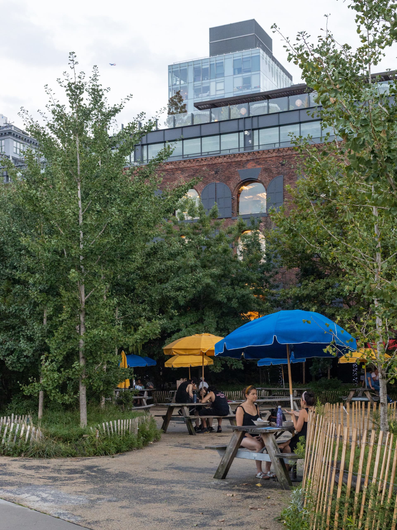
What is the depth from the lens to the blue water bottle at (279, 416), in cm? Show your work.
Edges: (279, 404), (279, 427)
Real size across the line of sight ≈ 36.1 cm
Size in the image = 427 - 404 = 23 px
Focal length ≈ 580 px
Distance = focal length · real size / size in the image = 580 · 36.1 / 23 = 910.3 cm
